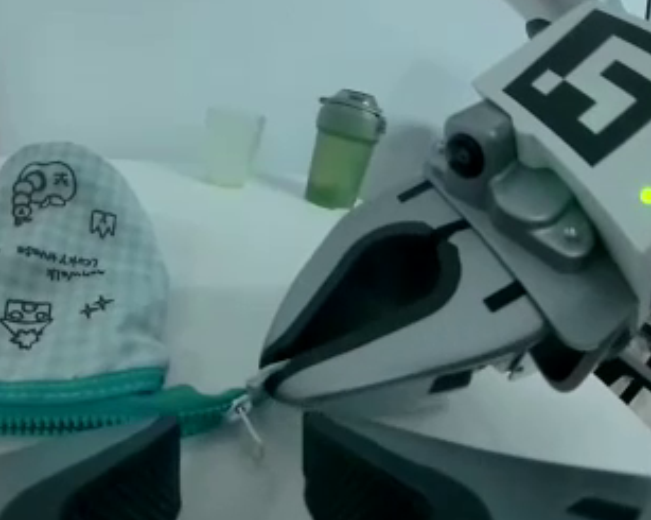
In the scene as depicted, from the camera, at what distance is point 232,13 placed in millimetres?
430

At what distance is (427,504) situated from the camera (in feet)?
0.183

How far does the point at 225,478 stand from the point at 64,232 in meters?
0.154

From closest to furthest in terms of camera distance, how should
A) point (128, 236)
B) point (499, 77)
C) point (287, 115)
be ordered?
1. point (499, 77)
2. point (128, 236)
3. point (287, 115)

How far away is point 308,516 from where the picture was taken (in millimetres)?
99

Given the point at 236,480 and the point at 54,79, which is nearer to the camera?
the point at 236,480

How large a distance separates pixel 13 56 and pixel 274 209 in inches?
18.30

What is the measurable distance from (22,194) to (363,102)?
1.212 feet

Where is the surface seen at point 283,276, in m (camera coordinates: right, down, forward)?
(-0.032, 0.013, 0.247)

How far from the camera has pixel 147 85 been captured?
41.9 cm

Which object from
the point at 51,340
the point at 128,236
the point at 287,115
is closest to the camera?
the point at 51,340

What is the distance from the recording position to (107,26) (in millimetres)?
340

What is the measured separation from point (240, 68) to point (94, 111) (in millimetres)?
256

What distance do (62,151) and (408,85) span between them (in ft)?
2.320

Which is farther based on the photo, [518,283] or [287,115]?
[287,115]

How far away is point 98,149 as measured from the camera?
42.4cm

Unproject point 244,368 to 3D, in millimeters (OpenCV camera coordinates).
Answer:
(-39, 56, 154)

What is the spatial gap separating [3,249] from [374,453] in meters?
0.185

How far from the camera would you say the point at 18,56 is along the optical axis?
0.930 feet

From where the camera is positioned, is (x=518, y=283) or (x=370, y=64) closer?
(x=518, y=283)

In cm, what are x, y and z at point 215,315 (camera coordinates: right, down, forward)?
(-6.5, 3.3, 18.1)

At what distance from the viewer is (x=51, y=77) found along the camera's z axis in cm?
33.0

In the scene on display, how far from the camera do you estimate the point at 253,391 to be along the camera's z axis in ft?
0.424
